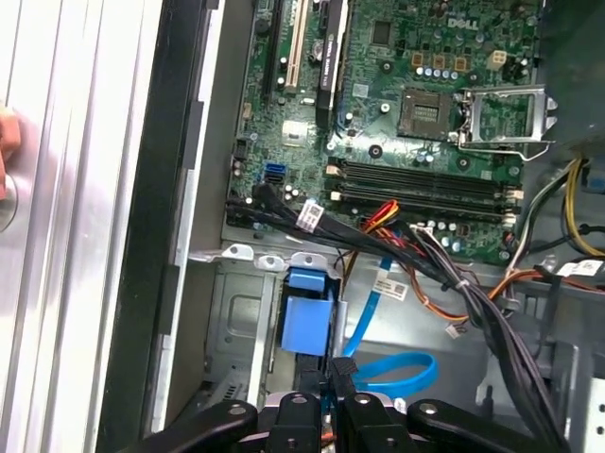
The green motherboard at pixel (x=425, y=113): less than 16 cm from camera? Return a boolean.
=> False
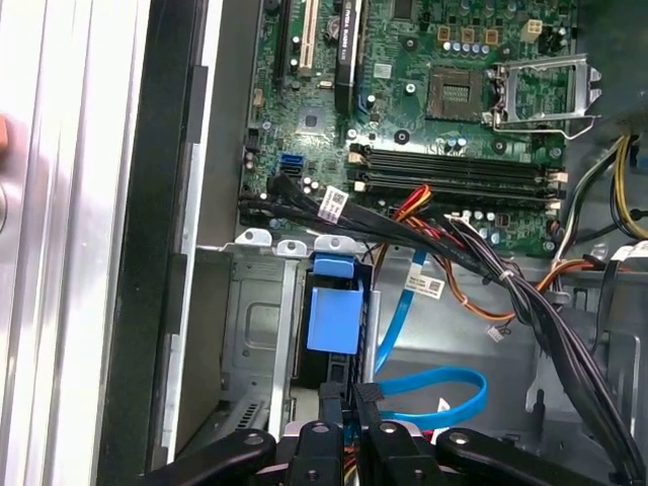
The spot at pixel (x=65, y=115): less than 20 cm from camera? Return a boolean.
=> False
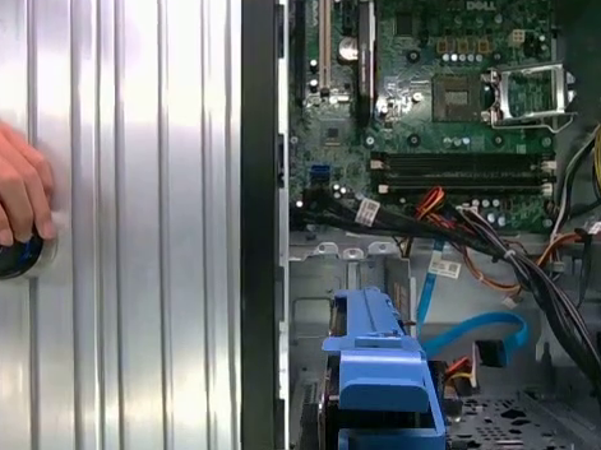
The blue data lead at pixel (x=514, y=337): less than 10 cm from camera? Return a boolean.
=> False
